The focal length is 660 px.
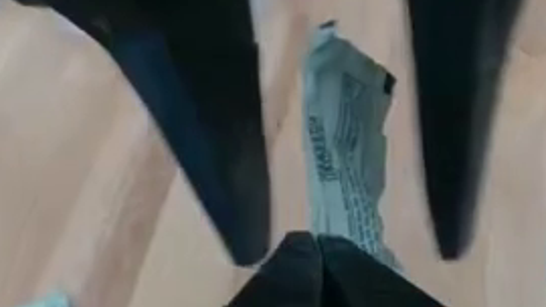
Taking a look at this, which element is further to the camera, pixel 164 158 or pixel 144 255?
pixel 164 158

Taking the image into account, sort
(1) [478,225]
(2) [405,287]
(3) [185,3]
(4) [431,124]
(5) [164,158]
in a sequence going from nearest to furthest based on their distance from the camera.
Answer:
(2) [405,287], (4) [431,124], (3) [185,3], (1) [478,225], (5) [164,158]

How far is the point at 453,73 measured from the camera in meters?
0.12

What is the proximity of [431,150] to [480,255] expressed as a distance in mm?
148

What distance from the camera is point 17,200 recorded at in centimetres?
32.1

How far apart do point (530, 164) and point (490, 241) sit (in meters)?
0.04

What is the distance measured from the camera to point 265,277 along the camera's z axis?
8.7 centimetres

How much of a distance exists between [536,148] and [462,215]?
0.17m

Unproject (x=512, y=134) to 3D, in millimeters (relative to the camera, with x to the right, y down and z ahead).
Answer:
(105, -9, 293)

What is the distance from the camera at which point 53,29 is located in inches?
16.27

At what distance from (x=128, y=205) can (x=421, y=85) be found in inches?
8.34

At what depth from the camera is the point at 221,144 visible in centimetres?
15.0

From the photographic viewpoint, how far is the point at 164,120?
5.68 inches

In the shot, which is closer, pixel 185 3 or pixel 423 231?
pixel 185 3

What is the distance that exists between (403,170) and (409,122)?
0.097 ft

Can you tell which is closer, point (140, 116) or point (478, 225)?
point (478, 225)

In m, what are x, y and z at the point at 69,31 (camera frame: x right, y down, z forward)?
(-0.129, -0.077, 0.410)

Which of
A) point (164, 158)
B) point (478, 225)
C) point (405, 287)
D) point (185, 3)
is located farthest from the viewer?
point (164, 158)

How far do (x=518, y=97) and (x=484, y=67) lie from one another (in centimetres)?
20.1

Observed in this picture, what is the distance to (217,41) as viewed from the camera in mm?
159

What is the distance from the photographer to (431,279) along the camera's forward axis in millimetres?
255

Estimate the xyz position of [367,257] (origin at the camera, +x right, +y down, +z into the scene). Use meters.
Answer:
(0.013, 0.015, 0.095)

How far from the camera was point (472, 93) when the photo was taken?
0.12 m
